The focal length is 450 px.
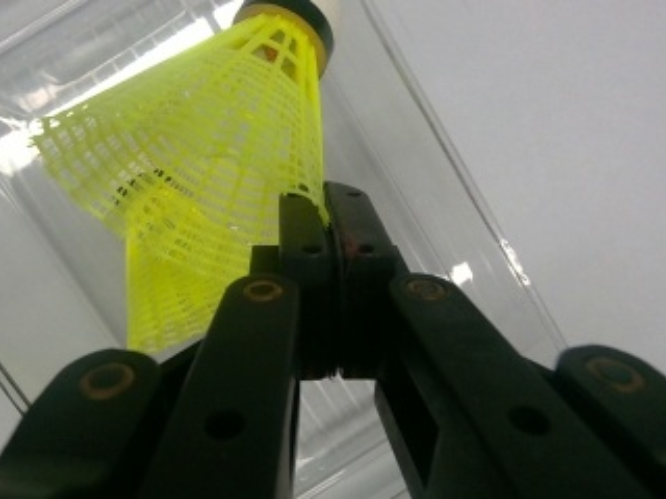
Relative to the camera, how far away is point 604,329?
0.788 feet

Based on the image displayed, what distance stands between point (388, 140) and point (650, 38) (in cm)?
13.7

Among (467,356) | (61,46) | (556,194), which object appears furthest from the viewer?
(556,194)

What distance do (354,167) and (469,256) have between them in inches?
2.81

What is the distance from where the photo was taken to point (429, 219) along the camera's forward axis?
22.1 cm

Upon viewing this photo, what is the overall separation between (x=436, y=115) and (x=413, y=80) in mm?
20

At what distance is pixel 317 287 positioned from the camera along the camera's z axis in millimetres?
85

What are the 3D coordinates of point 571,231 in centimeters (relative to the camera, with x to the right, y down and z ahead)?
(11.7, -0.9, 23.2)

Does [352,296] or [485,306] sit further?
[485,306]

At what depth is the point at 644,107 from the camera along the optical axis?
0.232 metres

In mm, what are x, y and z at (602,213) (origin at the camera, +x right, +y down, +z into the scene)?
(133, -18, 234)

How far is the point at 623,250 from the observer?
0.779 feet

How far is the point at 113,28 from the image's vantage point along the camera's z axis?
193mm

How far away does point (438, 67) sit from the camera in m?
0.215

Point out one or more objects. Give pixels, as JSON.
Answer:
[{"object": "yellow shuttlecock", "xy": [211, 134]}]

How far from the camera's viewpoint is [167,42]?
19.7cm

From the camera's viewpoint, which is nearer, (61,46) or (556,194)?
(61,46)

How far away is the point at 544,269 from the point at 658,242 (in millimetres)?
61
